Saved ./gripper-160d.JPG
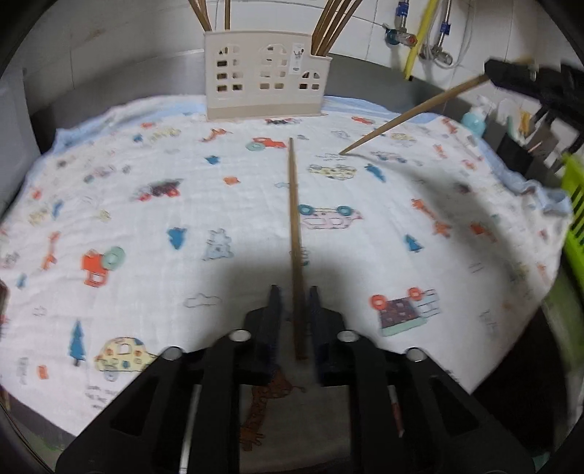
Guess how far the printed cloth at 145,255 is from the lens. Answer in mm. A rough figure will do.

133 mm

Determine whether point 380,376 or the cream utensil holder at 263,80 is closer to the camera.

point 380,376

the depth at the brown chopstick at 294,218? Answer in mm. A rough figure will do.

172 mm

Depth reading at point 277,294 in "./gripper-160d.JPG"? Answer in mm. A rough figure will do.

111 mm

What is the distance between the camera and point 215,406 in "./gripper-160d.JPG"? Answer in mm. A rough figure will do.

45 mm

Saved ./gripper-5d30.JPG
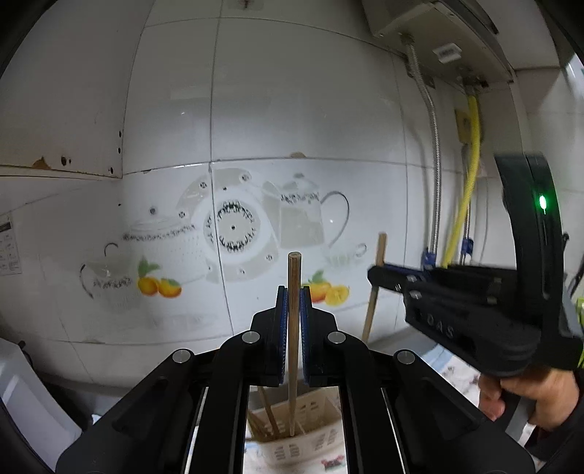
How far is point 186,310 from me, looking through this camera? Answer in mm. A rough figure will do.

281 mm

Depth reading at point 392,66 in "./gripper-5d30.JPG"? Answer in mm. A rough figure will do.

320 mm

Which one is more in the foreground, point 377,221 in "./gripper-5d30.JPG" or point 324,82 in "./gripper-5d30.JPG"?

point 324,82 in "./gripper-5d30.JPG"

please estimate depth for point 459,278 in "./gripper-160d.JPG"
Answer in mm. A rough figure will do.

149 mm

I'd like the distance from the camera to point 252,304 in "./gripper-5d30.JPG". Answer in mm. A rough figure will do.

313 mm

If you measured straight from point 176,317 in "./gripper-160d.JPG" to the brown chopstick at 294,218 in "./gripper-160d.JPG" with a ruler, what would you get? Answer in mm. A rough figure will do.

110 mm

